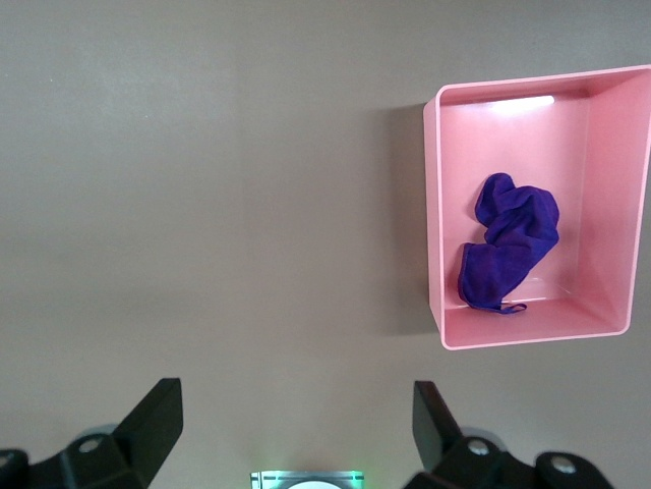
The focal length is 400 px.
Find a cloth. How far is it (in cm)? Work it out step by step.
Location: (508, 239)
Edge pixels: (487, 310), (529, 185)
Apparent size = sqrt((529 - 487)^2 + (310 - 185)^2) = 132 px
Physical size ≈ 18.3 cm
Depth = focal length * physical size / apparent size = 400 * 18.3 / 132 = 55.5 cm
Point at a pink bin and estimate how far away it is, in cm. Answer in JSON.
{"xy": [437, 205], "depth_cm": 46.8}
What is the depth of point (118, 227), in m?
0.57
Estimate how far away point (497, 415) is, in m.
0.65
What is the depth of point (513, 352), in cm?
62.3
